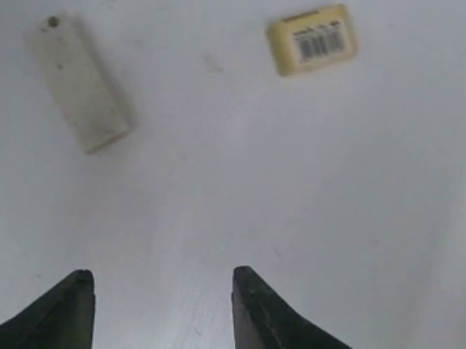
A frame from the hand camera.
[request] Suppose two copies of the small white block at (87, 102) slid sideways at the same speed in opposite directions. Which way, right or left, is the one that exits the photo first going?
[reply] left
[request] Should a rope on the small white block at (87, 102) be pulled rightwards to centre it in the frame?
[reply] yes
